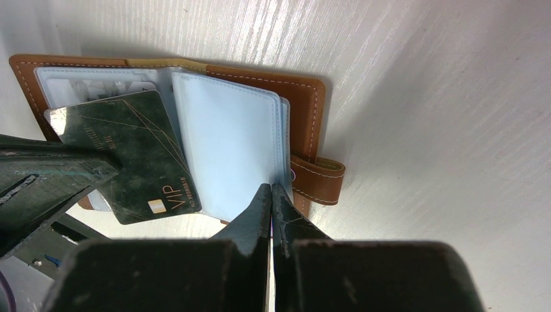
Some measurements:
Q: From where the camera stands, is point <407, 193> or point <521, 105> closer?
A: point <521, 105>
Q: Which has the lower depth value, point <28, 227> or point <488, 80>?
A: point <488, 80>
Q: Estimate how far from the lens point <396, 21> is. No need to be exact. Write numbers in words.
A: ten centimetres
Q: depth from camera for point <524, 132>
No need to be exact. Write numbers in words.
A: eleven centimetres
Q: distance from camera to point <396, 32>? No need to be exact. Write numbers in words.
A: ten centimetres
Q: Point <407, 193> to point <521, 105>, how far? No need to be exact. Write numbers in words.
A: six centimetres
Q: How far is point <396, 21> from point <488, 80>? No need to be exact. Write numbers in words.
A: four centimetres
